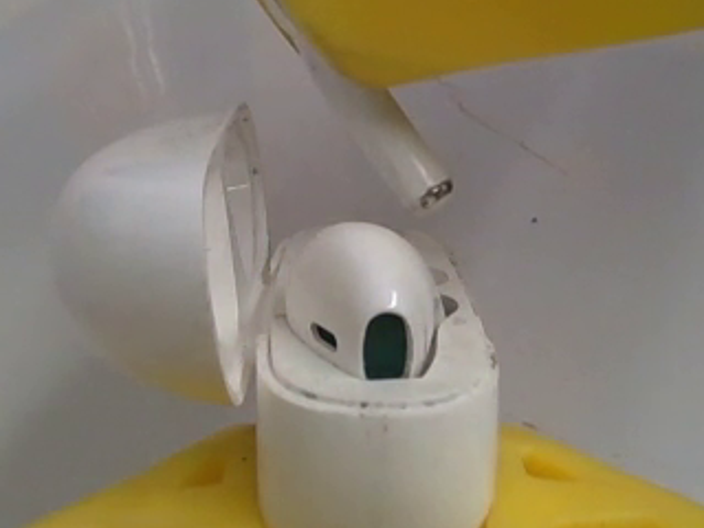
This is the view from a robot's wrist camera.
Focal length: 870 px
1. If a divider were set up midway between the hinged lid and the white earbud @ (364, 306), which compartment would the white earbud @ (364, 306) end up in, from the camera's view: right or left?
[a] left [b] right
[b]
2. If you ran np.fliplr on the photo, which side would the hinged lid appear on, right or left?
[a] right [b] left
[a]
